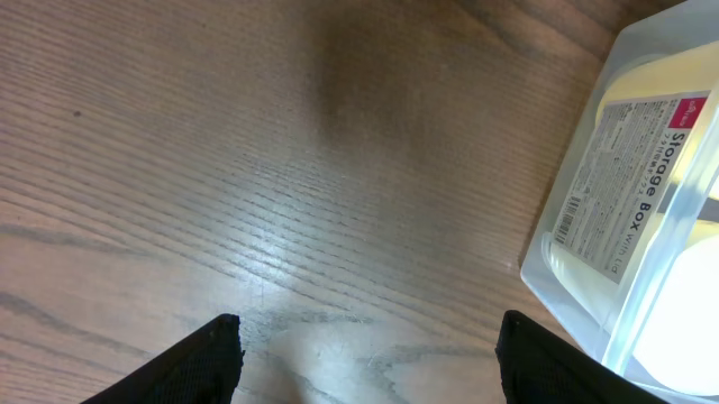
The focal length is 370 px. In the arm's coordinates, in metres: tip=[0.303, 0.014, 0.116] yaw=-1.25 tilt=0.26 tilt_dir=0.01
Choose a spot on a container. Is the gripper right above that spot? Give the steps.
Container: at (620, 267)
Spot straight below the gripper: (344, 217)
Error right in the image ≈ 0.108 m
Error up in the image ≈ 0.000 m
Image right, in the arm's axes = (cos(yaw), sin(yaw)) = (cos(-1.25), sin(-1.25)) = (0.315, -0.949)
Image up, in the arm's axes = (-sin(yaw), cos(yaw)) = (0.949, 0.315)
Move = error right × image right + error up × image up = 0.108 × (0.315, -0.949) + 0.000 × (0.949, 0.315) = (0.034, -0.102) m
New position = tip + move = (0.303, 0.014) + (0.034, -0.102) = (0.337, -0.088) m
Length of the move = √(0.034² + (-0.102)²) = 0.108 m
Lined up (within 0.02 m)? 0.108 ≥ 0.02, so no
